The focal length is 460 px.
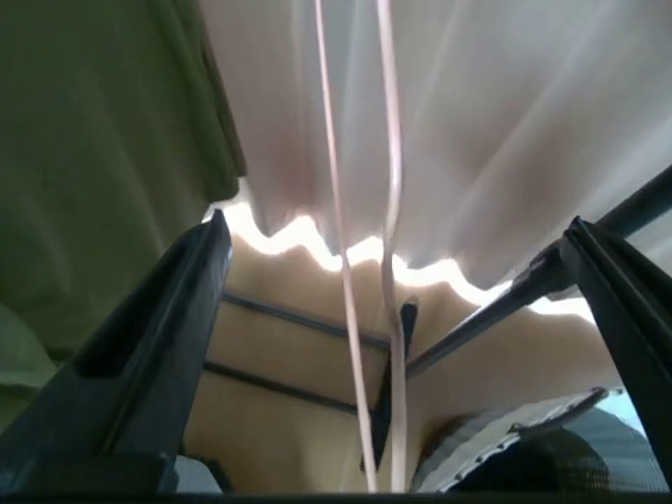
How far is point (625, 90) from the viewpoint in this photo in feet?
1.62

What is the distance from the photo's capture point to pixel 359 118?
630 mm

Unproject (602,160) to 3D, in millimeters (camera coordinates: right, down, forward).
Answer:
(386, -133, 627)

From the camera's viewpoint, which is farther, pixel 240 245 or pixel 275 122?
pixel 240 245

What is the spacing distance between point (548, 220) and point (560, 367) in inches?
17.61

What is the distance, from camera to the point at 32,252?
34.2 centimetres

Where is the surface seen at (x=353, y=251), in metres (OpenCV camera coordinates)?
(0.042, -0.002, 1.039)

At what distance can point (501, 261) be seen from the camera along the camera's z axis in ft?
3.27

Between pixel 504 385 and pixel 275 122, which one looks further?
pixel 504 385

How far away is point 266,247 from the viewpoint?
1.05m

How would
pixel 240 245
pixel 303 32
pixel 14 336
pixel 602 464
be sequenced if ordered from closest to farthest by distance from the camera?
1. pixel 14 336
2. pixel 303 32
3. pixel 602 464
4. pixel 240 245

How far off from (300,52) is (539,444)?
0.78 m

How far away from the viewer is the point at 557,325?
1092 millimetres

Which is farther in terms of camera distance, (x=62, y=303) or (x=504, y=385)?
(x=504, y=385)

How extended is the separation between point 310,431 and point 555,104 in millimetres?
763

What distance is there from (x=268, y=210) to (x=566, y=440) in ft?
2.40

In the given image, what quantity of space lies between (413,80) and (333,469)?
0.77 m

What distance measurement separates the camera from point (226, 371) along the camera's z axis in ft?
3.18

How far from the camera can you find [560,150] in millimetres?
623

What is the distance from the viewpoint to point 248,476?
3.004 feet

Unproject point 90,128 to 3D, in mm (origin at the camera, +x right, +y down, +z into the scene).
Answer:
(-191, -97, 365)

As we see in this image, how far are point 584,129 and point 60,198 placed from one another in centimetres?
58.9

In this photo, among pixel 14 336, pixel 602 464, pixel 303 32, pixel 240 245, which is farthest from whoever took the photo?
pixel 240 245
